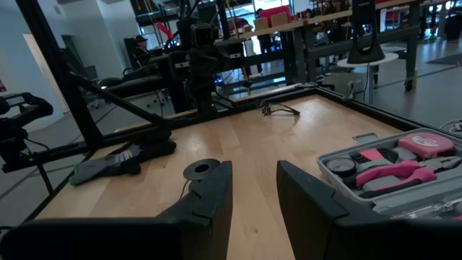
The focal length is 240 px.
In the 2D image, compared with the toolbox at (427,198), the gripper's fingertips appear higher.
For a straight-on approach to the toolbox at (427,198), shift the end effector 208 mm right and 110 mm down.
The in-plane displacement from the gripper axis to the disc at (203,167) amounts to 69 mm left and 152 mm down.
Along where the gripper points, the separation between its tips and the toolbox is 126 mm.
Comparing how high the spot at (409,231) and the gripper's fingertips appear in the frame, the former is lower.
